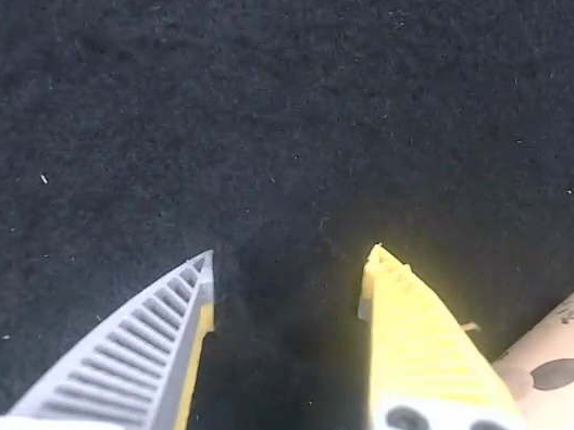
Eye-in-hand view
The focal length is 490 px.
**camera to the spot at [478, 282] distance pls
In millimetres, please.**
~176 millimetres

**camera to the spot at [217, 278] distance pls
In millimetres, please.**
~148 millimetres

**camera to the spot at [65, 386] distance pls
In millimetres, please.**
~84 millimetres

**camera to the spot at [324, 28] distance pls
In millimetres, please.**
~165 millimetres

